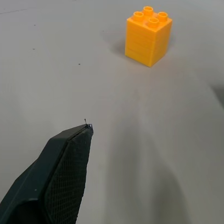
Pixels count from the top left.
Q: gripper aperture needed for the yellow-orange cube at pixel (147, 35)?
A: 4.3 centimetres
Q: What distance is the yellow-orange cube at pixel (147, 35) from the camera at?
A: 18.9 centimetres
